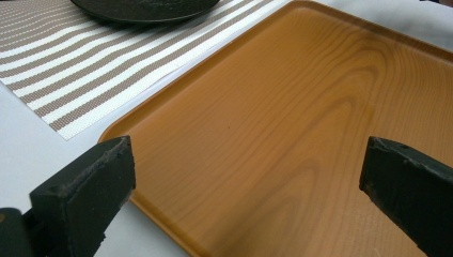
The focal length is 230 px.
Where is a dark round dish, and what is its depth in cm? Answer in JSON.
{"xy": [125, 11], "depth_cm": 30.2}
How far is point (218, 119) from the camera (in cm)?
20.9
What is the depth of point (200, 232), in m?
0.149
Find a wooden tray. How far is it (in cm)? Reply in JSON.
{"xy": [250, 134], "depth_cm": 20.2}
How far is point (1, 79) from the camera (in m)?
0.219
